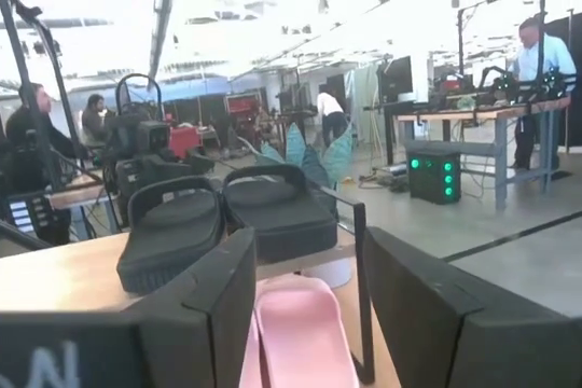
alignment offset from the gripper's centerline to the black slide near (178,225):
Left by 10.1 cm and down by 8.3 cm.
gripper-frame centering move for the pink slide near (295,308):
Right by 1.1 cm and down by 21.7 cm.
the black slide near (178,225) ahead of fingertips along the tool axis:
18.9 cm.
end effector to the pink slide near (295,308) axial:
24.0 cm.
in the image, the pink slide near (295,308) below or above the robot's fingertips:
Below.
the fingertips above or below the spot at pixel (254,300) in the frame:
Above.
